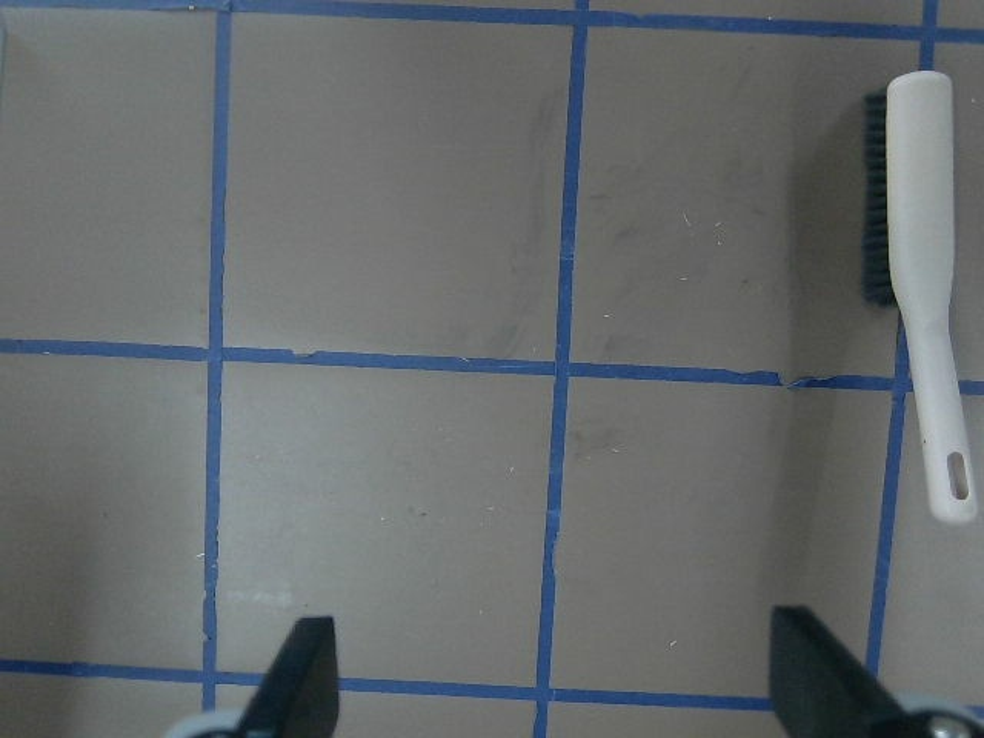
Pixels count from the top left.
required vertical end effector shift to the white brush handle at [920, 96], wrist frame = up 0.197 m
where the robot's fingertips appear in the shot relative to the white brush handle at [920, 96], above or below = below
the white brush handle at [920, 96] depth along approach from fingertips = 0.300 m
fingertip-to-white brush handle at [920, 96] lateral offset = right 0.246 m
